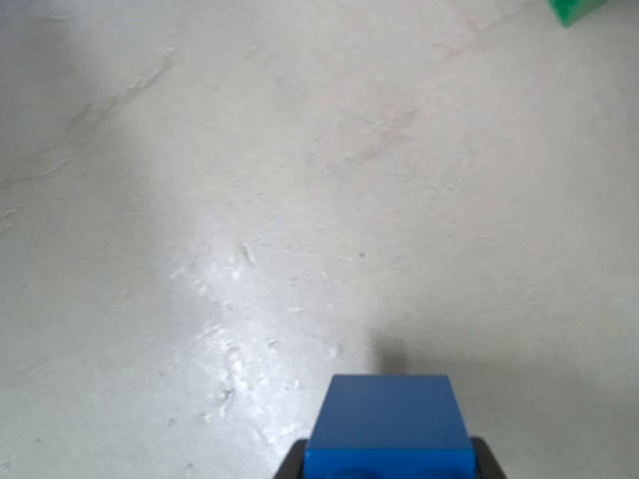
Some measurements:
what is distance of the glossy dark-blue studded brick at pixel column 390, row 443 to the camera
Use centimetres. 8.3 cm
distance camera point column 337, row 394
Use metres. 0.106 m
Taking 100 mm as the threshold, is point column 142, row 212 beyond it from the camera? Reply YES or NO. YES
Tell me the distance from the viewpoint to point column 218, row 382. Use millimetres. 148 mm
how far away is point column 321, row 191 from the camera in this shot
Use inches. 5.5 in
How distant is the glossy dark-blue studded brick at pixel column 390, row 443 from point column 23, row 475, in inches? 5.6 in
